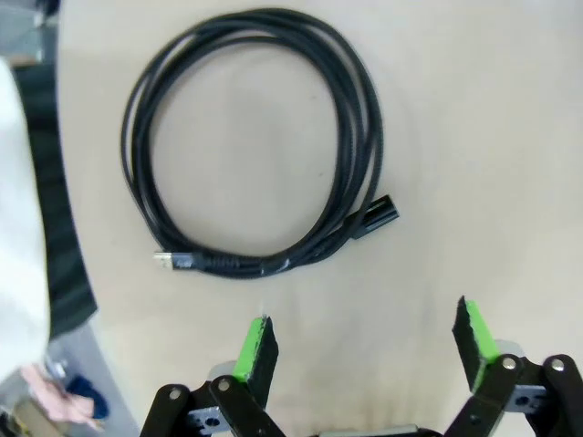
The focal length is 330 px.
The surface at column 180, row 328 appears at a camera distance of 7.0 in.
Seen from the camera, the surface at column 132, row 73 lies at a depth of 5.1 in.
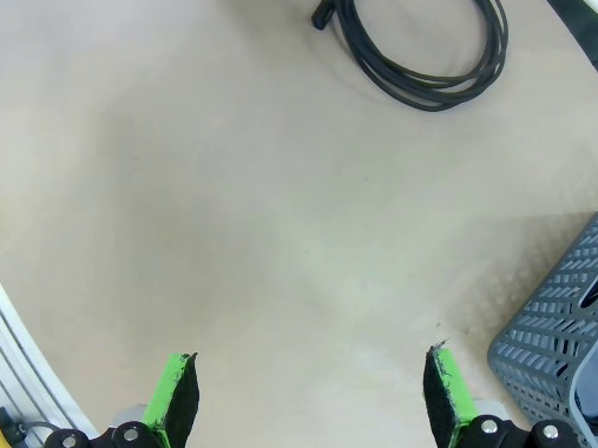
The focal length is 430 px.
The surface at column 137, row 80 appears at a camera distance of 12.4 in.
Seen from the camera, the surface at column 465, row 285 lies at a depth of 12.8 in.
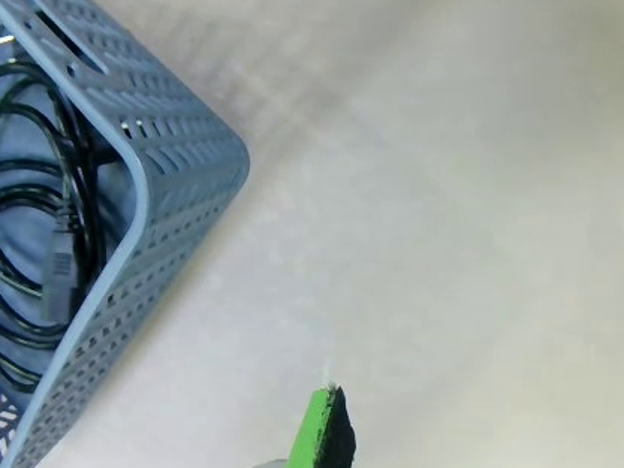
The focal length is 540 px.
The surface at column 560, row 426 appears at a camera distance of 11.2 in.
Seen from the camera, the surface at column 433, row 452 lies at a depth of 12.0 in.
